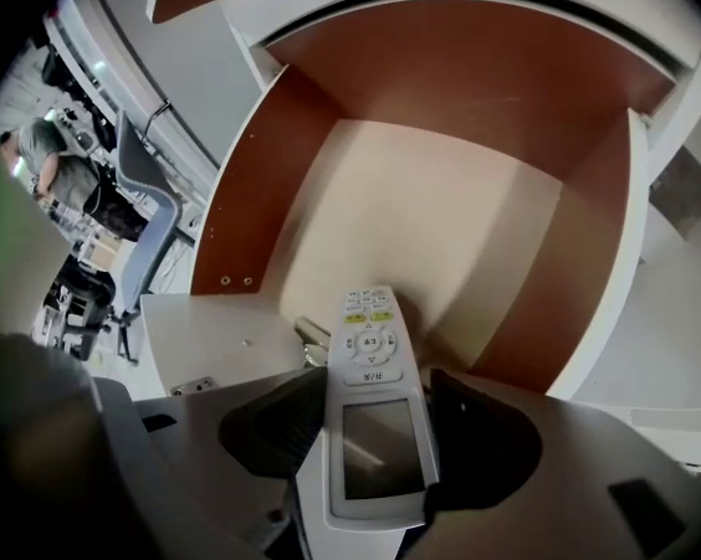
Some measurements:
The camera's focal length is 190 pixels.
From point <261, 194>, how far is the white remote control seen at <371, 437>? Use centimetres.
22.6
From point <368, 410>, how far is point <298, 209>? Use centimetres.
20.9
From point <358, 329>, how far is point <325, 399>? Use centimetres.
4.1
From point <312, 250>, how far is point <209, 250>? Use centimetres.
11.2
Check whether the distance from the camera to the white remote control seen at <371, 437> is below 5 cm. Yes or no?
No.
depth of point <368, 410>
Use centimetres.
7.4
